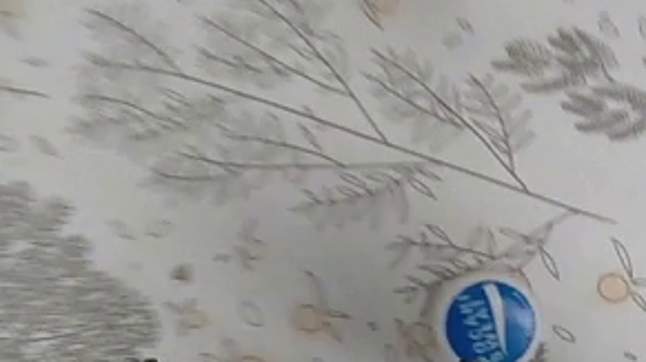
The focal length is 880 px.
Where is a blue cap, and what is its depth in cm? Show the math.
Location: (487, 316)
Opposite edges: (442, 323), (536, 323)
Size in the image = 536 - 442 = 94 px
Physical size: about 2.5 cm
Distance = focal length * physical size / size in the image = 880 * 2.5 / 94 = 23.4 cm
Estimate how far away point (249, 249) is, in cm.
26.4
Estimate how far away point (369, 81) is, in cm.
25.8
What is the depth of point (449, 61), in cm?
25.4
